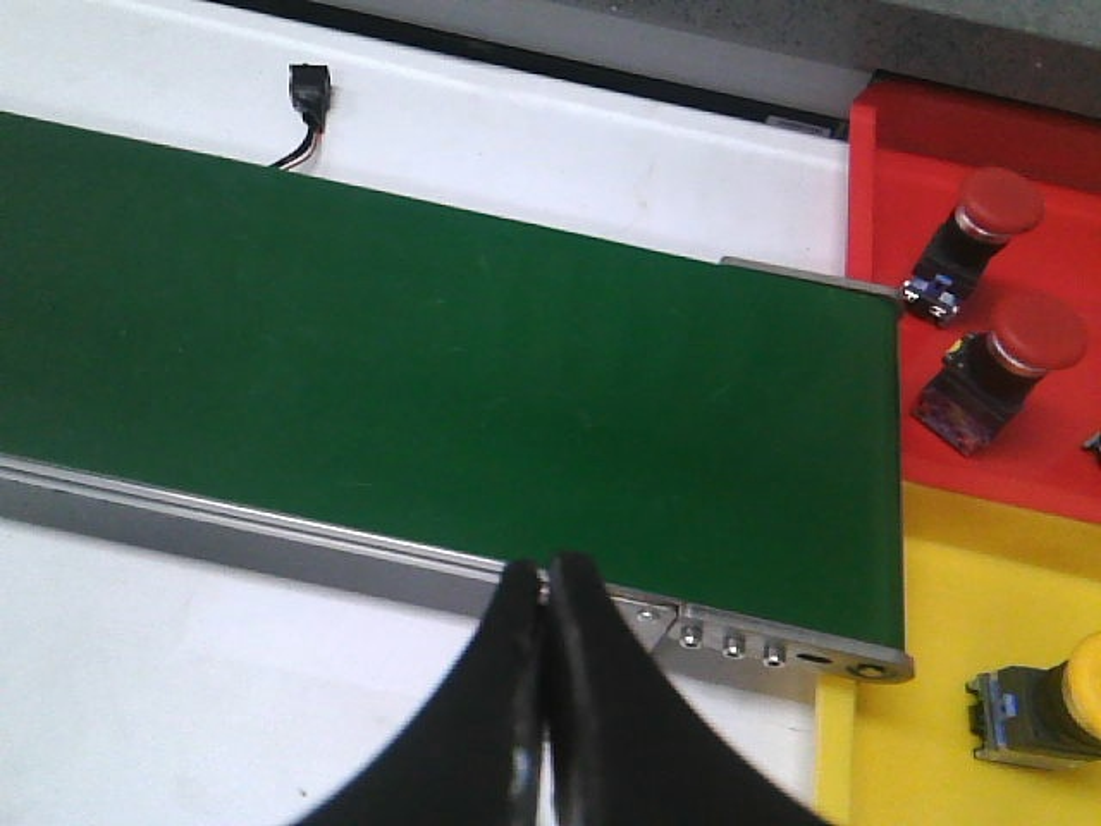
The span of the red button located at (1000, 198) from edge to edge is 4 cm.
